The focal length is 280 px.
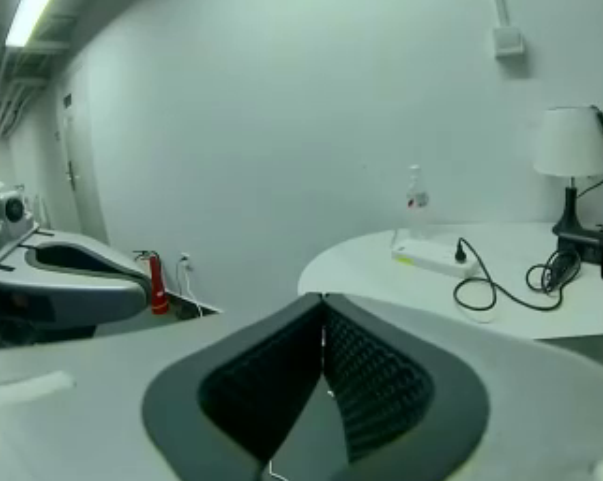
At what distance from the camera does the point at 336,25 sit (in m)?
0.804

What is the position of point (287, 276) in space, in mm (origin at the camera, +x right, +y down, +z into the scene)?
(-67, 171, 1392)

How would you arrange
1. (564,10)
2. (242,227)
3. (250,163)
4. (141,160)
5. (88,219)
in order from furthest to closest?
(88,219)
(141,160)
(242,227)
(250,163)
(564,10)

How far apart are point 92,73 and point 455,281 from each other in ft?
9.710

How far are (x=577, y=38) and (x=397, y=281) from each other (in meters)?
0.879

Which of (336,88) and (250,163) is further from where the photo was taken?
(250,163)

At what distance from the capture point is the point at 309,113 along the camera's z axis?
1.002 metres

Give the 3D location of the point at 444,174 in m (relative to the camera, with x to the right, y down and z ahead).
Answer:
(0.470, -0.197, 0.840)

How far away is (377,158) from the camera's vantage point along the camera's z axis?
93.7cm

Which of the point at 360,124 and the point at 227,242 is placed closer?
the point at 360,124

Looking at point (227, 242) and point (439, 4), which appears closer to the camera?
point (439, 4)

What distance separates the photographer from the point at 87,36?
6.051 ft

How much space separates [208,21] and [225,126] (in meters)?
0.546

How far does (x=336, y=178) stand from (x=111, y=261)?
933 mm

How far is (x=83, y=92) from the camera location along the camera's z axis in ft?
6.958

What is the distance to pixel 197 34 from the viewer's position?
114.6cm

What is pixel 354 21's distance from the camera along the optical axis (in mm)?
767

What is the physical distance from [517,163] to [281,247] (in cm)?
101.6

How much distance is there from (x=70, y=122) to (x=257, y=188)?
283.1 cm

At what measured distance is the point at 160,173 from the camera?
5.542ft

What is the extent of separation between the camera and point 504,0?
50.8 cm

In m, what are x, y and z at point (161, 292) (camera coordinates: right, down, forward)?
(-1.014, 0.415, 2.057)

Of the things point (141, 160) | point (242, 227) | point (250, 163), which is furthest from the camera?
point (141, 160)
